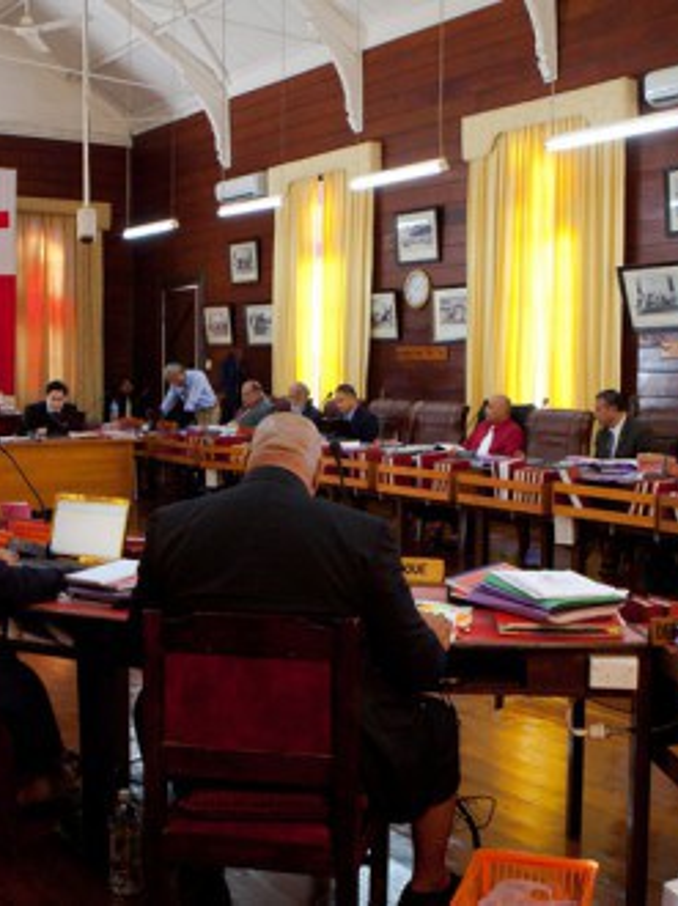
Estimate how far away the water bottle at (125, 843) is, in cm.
280.5
